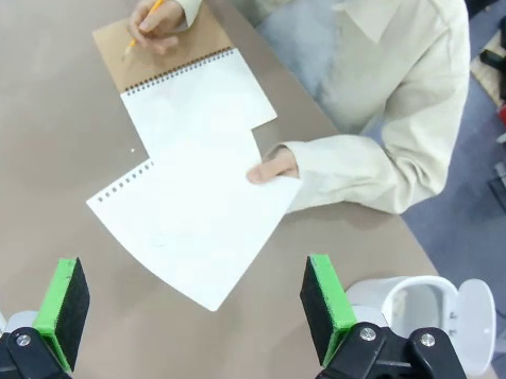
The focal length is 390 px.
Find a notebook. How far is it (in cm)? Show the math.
Pixel: (198, 86)
Edges: (123, 103), (237, 50)
Apparent size = sqrt((237 - 123)**2 + (103 - 50)**2) = 126 px
Actual size ~ 20.6 cm
Depth = focal length * actual size / apparent size = 390 * 20.6 / 126 = 63.8 cm
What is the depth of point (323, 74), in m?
0.621
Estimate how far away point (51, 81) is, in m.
0.573
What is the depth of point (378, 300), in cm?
42.4
